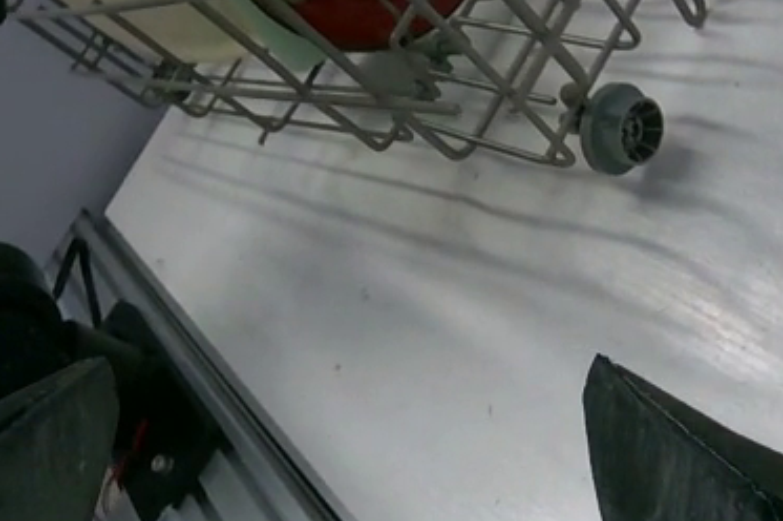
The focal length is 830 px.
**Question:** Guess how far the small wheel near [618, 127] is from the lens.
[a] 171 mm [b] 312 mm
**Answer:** b

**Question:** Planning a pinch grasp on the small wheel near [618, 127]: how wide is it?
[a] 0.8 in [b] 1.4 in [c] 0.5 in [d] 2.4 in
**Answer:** b

